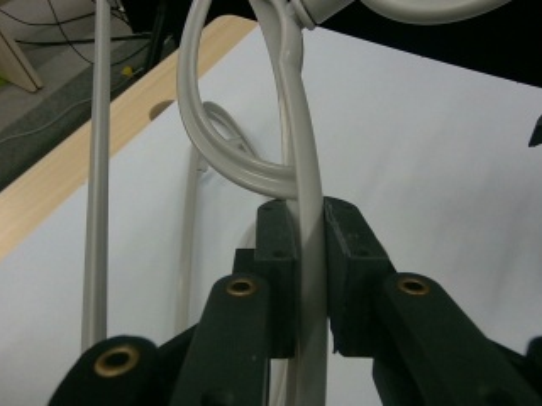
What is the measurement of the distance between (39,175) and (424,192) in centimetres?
44.4

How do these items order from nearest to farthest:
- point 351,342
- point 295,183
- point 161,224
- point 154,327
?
1. point 351,342
2. point 295,183
3. point 154,327
4. point 161,224

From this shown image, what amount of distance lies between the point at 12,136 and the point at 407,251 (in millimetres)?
1575

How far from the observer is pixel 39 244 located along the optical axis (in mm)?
365

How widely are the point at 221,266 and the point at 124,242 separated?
101mm

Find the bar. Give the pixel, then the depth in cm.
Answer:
(302, 170), 9.2 cm

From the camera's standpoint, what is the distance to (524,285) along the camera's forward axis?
1.058 ft

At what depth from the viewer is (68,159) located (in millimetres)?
453

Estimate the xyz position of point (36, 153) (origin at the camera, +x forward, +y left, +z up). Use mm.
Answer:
(1367, 873, 186)

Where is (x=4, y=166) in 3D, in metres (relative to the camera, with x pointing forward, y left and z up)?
(1.332, 0.968, 0.132)

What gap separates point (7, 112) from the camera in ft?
4.859

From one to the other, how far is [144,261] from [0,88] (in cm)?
167.5

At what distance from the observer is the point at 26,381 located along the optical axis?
0.963ft

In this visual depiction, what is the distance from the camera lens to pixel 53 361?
30.2 cm

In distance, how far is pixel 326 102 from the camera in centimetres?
46.6

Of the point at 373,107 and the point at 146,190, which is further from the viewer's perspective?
the point at 373,107

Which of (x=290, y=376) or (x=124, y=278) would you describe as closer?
(x=290, y=376)

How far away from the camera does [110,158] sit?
0.449 metres
